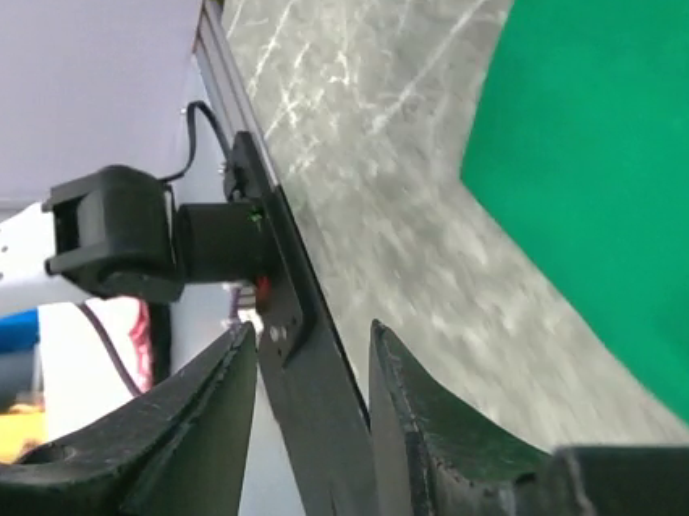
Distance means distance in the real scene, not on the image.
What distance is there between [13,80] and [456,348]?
56.4 centimetres

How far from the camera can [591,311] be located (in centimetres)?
21.8

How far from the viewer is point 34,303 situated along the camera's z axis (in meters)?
0.434

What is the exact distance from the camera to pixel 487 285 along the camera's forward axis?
0.272 meters

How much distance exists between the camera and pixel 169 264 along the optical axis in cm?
43.6

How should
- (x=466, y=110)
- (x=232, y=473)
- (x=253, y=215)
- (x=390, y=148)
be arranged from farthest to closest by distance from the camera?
(x=253, y=215) > (x=390, y=148) > (x=466, y=110) > (x=232, y=473)

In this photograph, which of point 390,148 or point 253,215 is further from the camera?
point 253,215

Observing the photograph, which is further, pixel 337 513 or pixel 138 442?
pixel 337 513

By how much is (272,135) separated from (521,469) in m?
0.447

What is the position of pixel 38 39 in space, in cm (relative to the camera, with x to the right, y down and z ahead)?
(-30.2, -21.5, 61.7)

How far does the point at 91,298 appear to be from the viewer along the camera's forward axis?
43.7 centimetres

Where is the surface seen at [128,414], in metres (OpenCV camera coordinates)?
(-0.031, 0.023, 0.091)

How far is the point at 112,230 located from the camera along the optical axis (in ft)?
1.355

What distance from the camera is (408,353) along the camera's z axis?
0.401ft

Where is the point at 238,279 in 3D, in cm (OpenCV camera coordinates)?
(-8.2, 1.6, 48.7)

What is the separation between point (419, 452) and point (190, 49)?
0.678m

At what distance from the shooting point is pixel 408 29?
319mm

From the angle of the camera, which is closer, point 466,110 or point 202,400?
point 202,400

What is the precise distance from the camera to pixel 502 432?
3.37 inches

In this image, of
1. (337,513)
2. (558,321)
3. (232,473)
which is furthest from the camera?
(337,513)

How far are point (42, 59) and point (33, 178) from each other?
0.516 feet

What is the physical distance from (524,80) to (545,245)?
6.1 cm

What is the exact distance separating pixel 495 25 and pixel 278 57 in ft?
0.814
